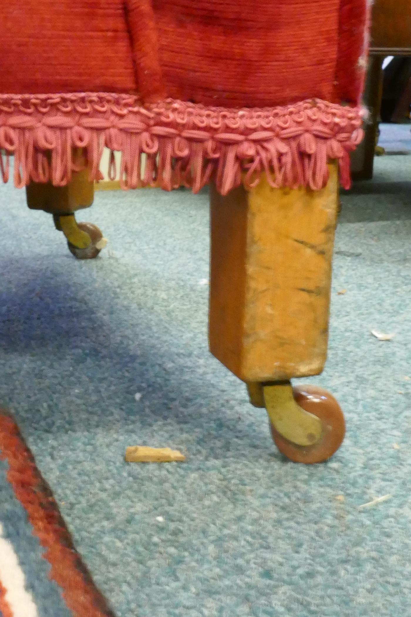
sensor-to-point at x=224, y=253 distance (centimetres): 39.3
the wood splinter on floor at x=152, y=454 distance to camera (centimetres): 41.5
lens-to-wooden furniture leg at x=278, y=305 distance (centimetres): 38.4
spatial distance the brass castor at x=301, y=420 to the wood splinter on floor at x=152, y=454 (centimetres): 6.8
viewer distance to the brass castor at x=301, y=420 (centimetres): 40.6
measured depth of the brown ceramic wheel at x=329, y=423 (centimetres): 41.0
